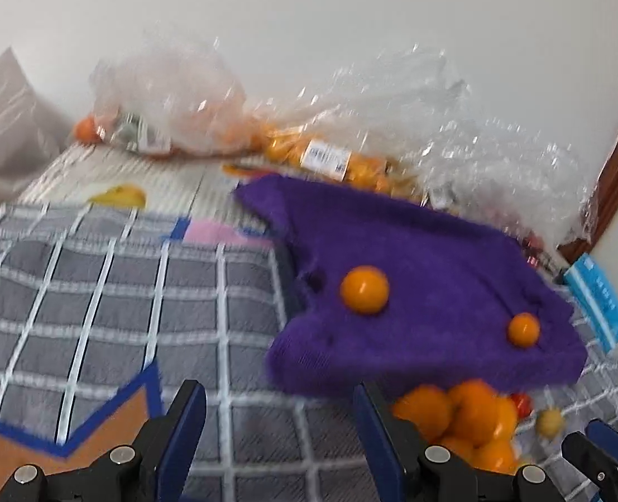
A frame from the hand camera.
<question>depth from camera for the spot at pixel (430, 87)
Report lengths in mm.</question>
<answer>402 millimeters</answer>
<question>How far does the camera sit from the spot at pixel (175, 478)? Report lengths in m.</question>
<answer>0.067 meters</answer>
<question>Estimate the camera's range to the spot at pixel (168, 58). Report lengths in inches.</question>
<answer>9.9 inches</answer>
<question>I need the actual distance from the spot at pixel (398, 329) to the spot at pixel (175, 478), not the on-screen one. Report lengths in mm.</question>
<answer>207 millimeters</answer>
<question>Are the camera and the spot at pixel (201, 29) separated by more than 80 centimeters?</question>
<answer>nope</answer>
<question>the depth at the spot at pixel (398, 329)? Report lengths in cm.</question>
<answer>24.7 centimeters</answer>
